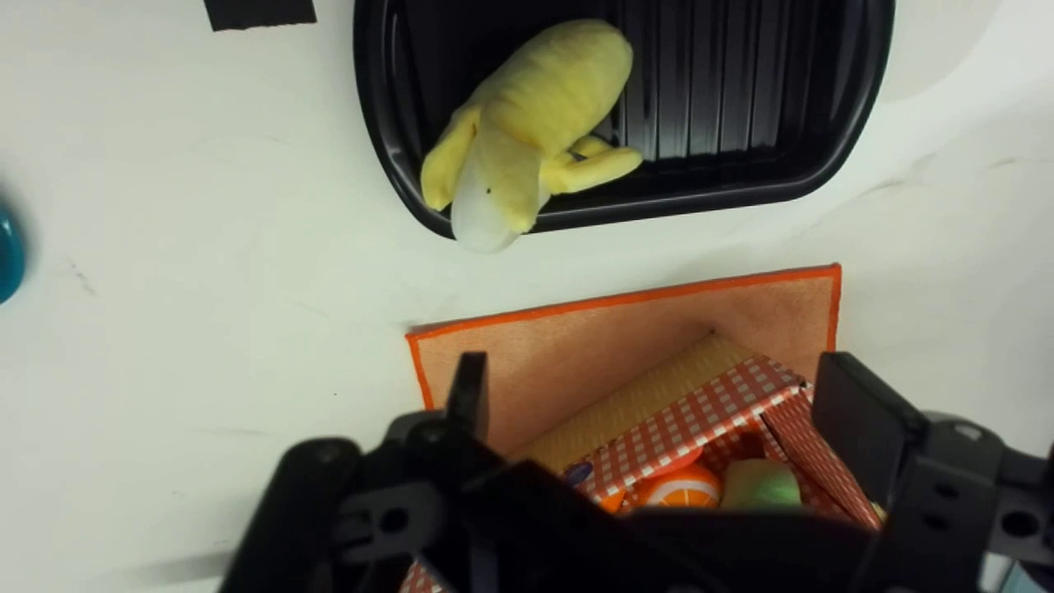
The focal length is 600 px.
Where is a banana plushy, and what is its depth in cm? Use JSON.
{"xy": [552, 94], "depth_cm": 26.3}
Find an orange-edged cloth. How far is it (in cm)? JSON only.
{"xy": [575, 362], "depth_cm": 39.6}
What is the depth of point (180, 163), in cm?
32.1
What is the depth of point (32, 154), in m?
0.31
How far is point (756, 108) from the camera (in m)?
0.33
